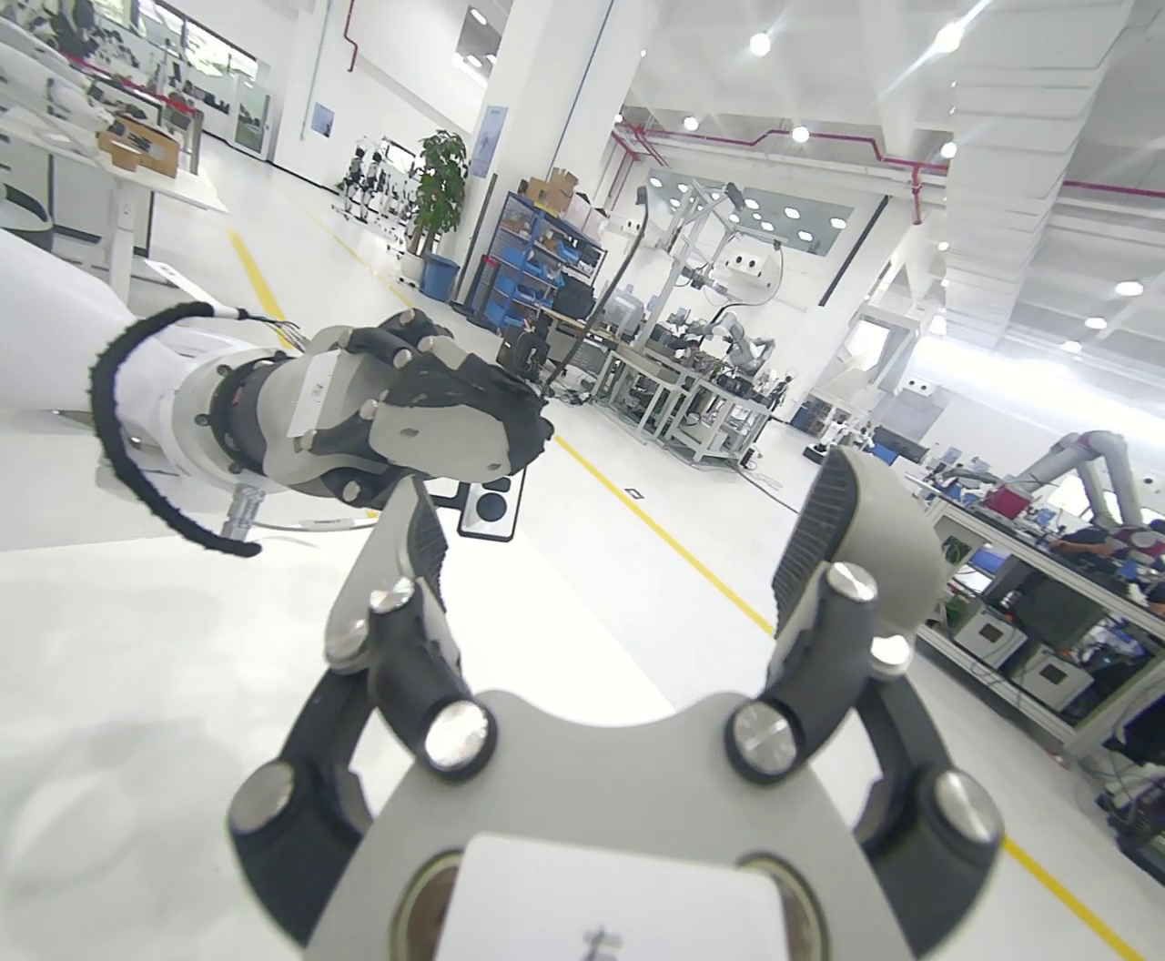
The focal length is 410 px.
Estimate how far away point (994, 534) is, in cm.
242.9
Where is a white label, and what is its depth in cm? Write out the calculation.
Position in the image: (321, 365)
Edge pixels: (299, 437), (326, 352)
Size in pixels = √((326 − 299)² + (437 − 352)²) = 89 px
Physical size ≈ 3.9 cm
Depth = focal length × physical size ÷ size in pixels = 410 × 3.9 ÷ 89 = 18.0 cm
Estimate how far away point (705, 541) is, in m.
2.701
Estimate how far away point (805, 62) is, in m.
4.127
